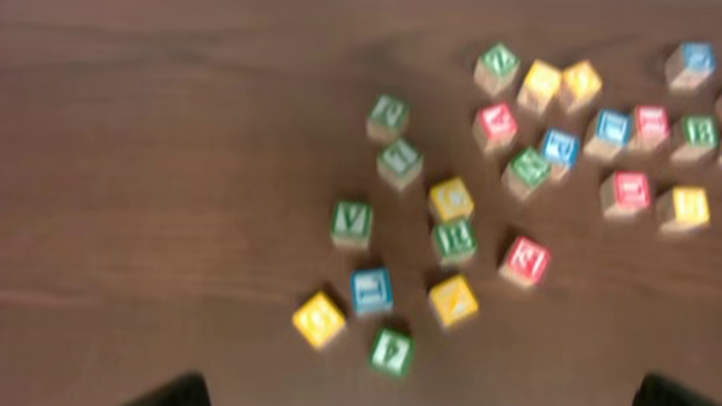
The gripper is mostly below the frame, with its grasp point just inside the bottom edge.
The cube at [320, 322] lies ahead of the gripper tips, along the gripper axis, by 212 mm.
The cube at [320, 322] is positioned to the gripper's left.
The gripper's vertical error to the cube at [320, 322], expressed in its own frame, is 137 mm down.
